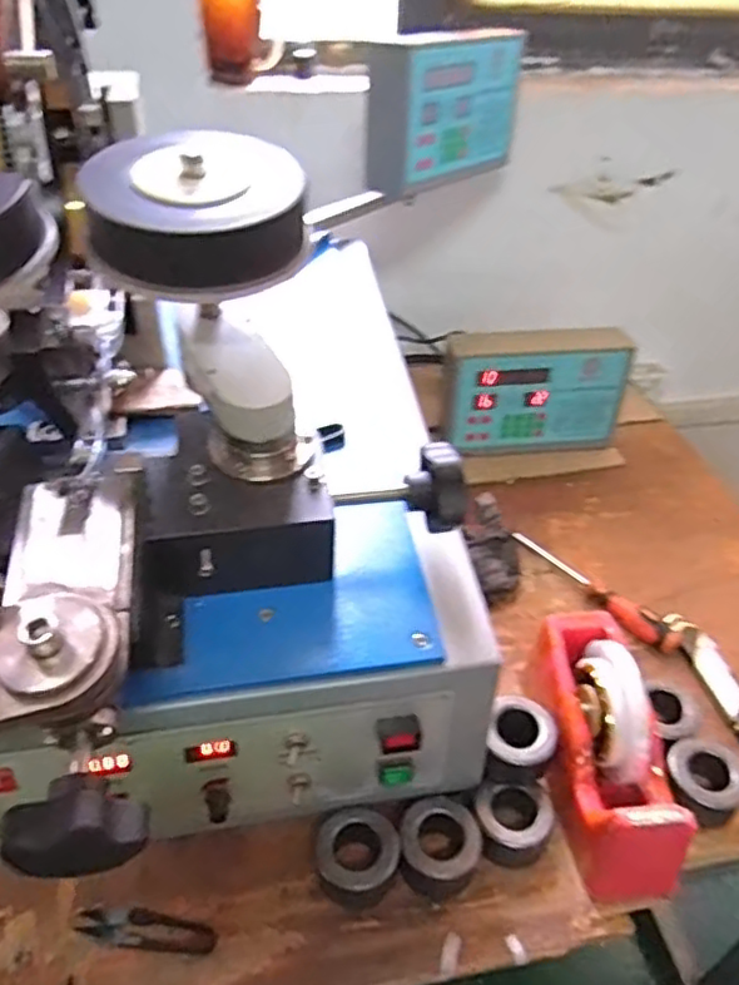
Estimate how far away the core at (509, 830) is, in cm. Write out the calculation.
Opposite edges: (514, 783), (514, 867)
Real size ≈ 6.6 cm
Apparent size = 867 - 783 = 84 px
Focal length ≈ 730 px
Distance = focal length * real size / apparent size = 730 * 6.6 / 84 = 57.4 cm
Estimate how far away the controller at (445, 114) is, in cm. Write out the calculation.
Opposite edges: (409, 34), (409, 198)
Real size ≈ 19.2 cm
Apparent size = 198 - 34 = 164 px
Distance = focal length * real size / apparent size = 730 * 19.2 / 164 = 85.5 cm
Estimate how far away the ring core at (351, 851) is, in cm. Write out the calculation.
Opposite edges: (356, 807), (357, 909)
Real size ≈ 7.6 cm
Apparent size = sqrt((357 - 356)^2 + (909 - 807)^2) = 102 px
Distance = focal length * real size / apparent size = 730 * 7.6 / 102 = 54.4 cm
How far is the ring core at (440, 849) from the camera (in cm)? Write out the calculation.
Opposite edges: (440, 796), (440, 901)
Real size ≈ 8.0 cm
Apparent size = 901 - 796 = 105 px
Distance = focal length * real size / apparent size = 730 * 8.0 / 105 = 55.6 cm
